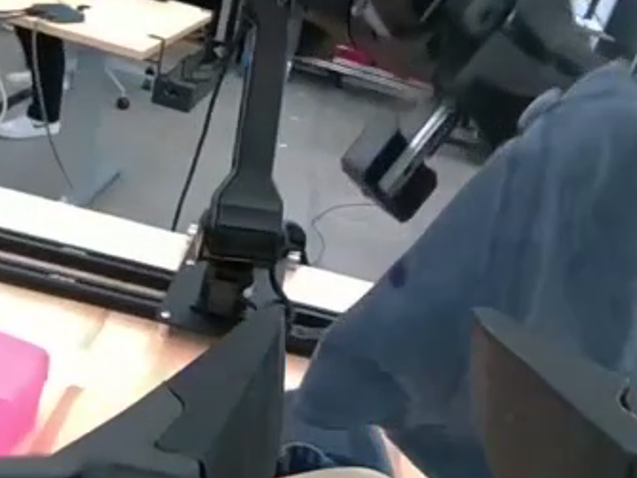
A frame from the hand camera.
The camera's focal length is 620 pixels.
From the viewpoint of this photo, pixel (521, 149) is 0.2 m away.
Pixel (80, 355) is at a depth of 0.6 m.
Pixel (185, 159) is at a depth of 3.1 m.
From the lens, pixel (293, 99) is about 4.3 m away.
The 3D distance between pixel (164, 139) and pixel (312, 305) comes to 2.7 m.
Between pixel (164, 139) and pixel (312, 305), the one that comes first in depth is pixel (312, 305).
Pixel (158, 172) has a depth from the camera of 2.9 m.
